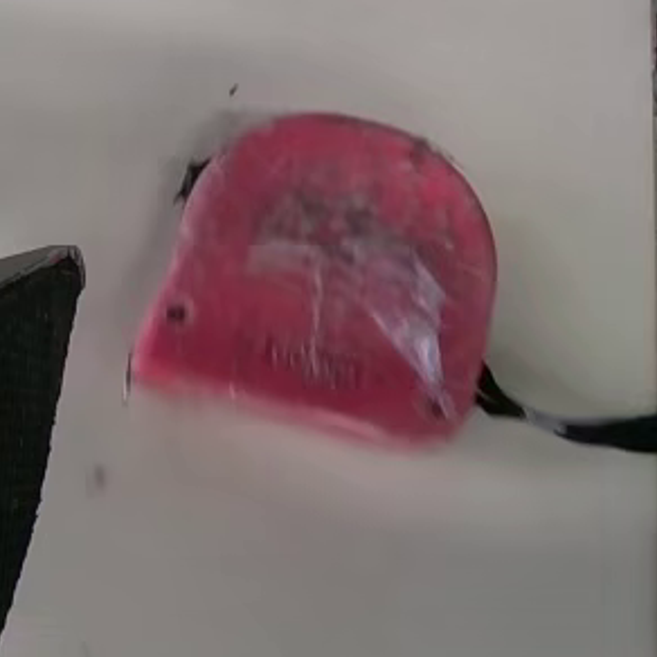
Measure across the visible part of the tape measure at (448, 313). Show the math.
Actual size: about 4.4 cm
Edge pixels: (419, 444), (476, 196)
Apparent size = sqrt((476 - 419)^2 + (444 - 196)^2) = 254 px
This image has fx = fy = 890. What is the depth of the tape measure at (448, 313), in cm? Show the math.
Distance from the camera = focal length * actual size / apparent size = 890 * 4.4 / 254 = 15.4 cm
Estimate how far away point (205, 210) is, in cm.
14.9
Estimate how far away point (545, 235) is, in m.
0.18
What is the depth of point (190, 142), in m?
0.17
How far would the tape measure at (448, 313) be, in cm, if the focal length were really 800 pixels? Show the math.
Distance from the camera = focal length * actual size / apparent size = 800 * 4.4 / 254 = 13.9 cm
